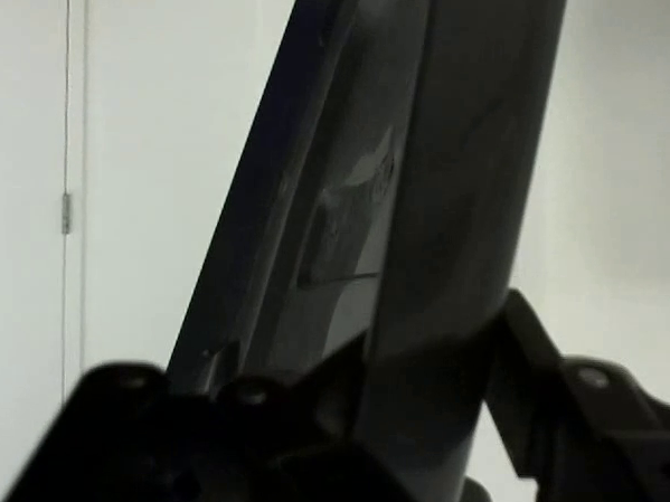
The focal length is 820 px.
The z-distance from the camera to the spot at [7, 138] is 7.9ft.
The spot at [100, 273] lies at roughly 8.0ft from the camera.
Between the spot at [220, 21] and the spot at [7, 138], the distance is 2.5ft.
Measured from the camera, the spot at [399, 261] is 0.5ft away.
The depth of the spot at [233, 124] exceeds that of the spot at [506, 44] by 8.0ft.
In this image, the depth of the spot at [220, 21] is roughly 8.6ft.
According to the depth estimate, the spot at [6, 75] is 8.0ft from the camera.
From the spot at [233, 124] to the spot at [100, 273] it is 2.0ft.
